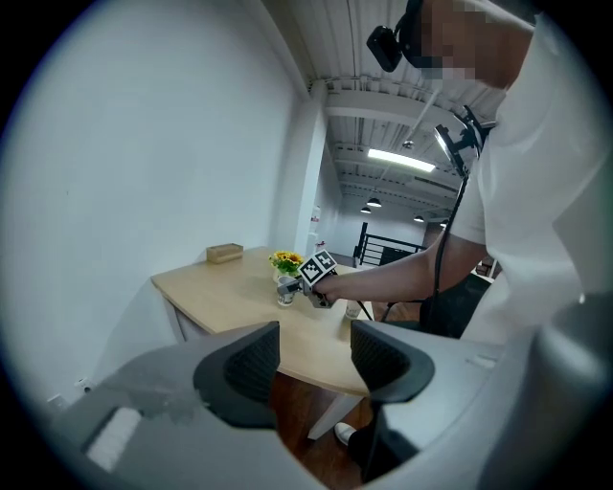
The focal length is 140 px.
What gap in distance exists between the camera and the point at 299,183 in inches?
60.20

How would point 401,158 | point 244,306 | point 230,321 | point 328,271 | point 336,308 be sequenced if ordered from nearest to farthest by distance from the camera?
point 328,271 < point 230,321 < point 244,306 < point 336,308 < point 401,158

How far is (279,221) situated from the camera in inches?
65.27

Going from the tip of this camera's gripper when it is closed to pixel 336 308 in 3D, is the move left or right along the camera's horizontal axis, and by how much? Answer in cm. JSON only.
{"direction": "right", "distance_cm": 10.9}

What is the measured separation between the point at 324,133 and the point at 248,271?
2028mm

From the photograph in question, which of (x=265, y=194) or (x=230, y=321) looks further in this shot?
(x=265, y=194)

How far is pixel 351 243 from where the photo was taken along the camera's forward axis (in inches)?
198.94

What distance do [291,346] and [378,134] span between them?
333.6 cm

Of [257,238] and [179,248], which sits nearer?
[179,248]

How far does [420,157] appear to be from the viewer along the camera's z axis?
240.3 cm

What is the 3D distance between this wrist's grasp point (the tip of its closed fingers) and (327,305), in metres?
0.316

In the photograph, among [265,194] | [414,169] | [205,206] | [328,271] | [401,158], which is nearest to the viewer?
[328,271]

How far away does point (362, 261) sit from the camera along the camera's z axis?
3.623 meters

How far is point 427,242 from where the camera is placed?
4175mm

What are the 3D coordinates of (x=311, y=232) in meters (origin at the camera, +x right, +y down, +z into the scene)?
(0.042, -0.269, 2.409)

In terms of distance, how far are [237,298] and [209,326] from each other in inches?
7.03

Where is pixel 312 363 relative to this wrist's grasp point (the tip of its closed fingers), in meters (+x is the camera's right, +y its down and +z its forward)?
(0.001, 0.247, 0.210)

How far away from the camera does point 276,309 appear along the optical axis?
51.8 centimetres

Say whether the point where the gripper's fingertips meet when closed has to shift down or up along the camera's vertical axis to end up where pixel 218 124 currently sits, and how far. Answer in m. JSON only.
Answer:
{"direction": "up", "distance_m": 0.797}

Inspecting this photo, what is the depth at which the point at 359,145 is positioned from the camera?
2765 mm

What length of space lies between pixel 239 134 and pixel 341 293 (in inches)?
45.90

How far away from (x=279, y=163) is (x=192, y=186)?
3.253ft

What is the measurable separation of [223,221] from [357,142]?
3.198 meters

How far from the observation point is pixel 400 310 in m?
2.085

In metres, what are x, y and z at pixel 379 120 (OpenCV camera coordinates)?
(1.163, -2.121, 1.789)

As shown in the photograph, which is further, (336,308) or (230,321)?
(336,308)

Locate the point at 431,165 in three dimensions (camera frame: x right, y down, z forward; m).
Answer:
(1.944, -1.327, 1.713)
